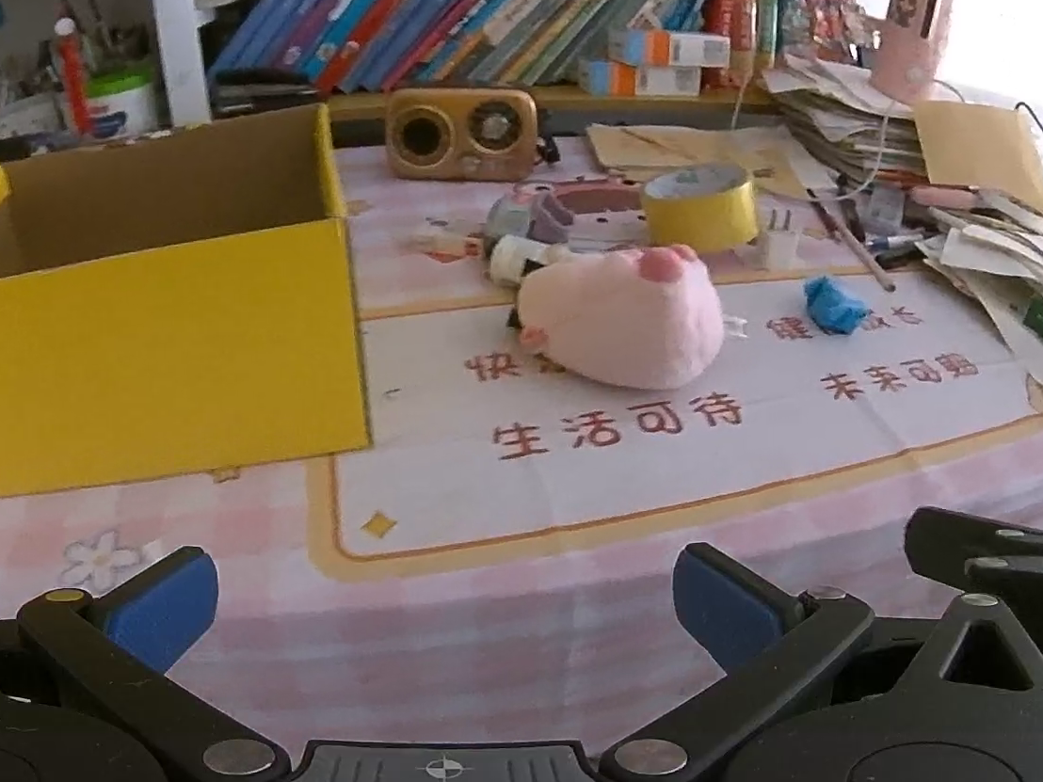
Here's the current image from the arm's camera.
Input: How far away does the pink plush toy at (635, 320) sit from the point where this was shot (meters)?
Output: 0.323 m
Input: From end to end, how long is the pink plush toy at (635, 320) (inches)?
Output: 4.1 in
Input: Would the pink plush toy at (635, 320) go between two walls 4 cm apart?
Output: No
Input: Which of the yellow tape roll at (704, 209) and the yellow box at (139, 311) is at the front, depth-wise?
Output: The yellow box
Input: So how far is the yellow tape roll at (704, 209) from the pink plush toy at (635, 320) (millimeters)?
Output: 184 mm
